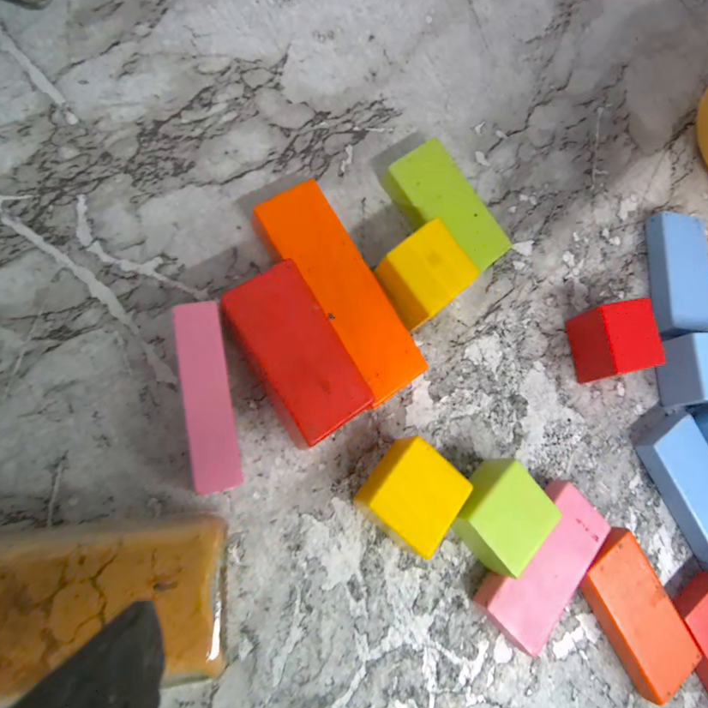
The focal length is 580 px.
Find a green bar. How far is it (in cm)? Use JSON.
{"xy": [427, 183], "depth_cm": 25.0}
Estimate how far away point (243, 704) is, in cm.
19.5
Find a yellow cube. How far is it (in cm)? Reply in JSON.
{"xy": [415, 494], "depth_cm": 20.3}
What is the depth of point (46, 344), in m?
0.20
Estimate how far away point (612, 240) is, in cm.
29.8
